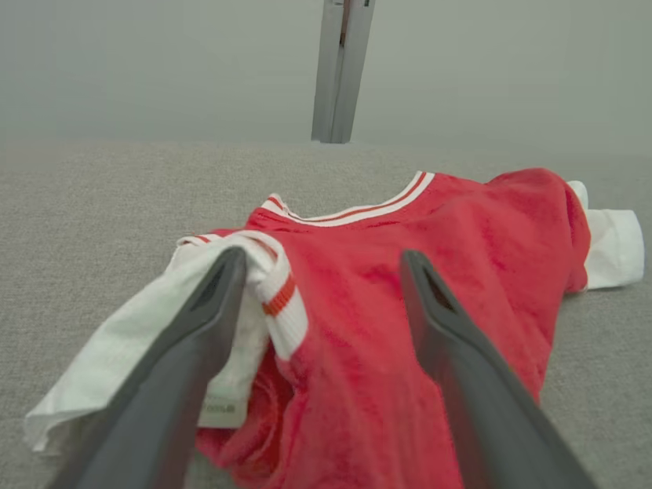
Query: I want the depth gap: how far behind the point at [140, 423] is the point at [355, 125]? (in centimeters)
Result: 65.2
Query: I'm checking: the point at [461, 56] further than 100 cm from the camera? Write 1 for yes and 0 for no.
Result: 0
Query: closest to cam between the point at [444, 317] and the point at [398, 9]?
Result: point at [444, 317]
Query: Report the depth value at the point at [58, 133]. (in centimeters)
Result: 61.4
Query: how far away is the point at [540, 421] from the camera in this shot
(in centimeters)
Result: 6.3
